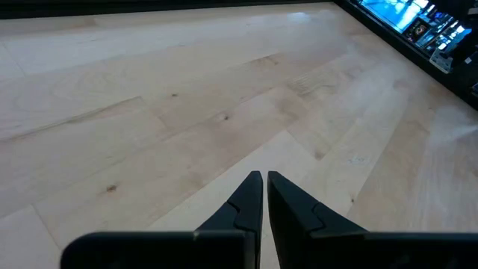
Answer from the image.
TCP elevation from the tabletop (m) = 0.069
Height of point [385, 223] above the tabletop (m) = 0.000
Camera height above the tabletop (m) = 0.155
